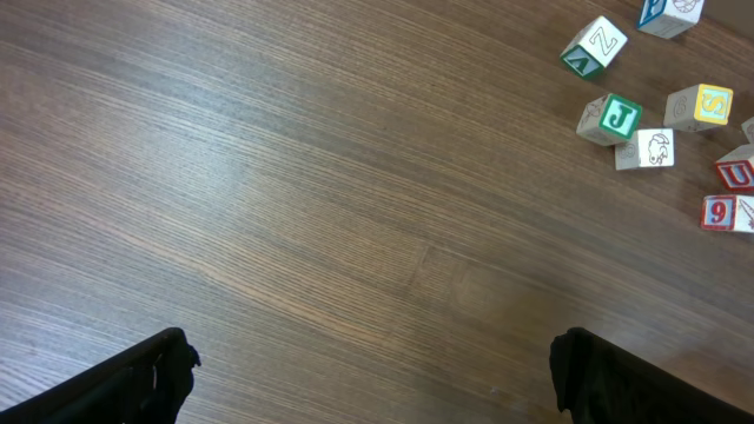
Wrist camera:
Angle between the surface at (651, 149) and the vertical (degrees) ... 86
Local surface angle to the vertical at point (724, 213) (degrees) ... 2
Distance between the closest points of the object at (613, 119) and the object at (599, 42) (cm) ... 2.1
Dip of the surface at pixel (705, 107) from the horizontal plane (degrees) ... 1
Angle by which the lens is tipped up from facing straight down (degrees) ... 4
